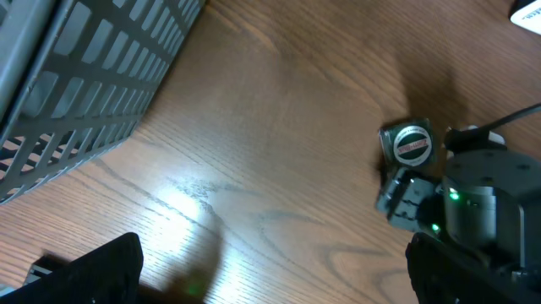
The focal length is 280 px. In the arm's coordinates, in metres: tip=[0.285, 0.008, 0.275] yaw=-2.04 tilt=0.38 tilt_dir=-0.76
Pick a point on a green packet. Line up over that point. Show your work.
Green packet: at (407, 138)
Spot straight below the gripper: (248, 158)
Error right in the picture ≈ 0.202 m
Error up in the picture ≈ 0.030 m
Picture right, in the arm's axes = (cos(yaw), sin(yaw)) = (cos(-2.04), sin(-2.04)) = (-0.452, -0.892)
Picture up, in the arm's axes = (-sin(yaw), cos(yaw)) = (0.892, -0.452)
Move = error right · picture right + error up · picture up = 0.202 · (-0.452, -0.892) + 0.030 · (0.892, -0.452) = (-0.065, -0.194) m
Target = tip + move = (0.285, 0.008) + (-0.065, -0.194) = (0.220, -0.186) m
Length of the move = √((-0.065)² + (-0.194)²) = 0.205 m
Lined up before moving (within 0.02 m)? 0.205 ≥ 0.02, so no
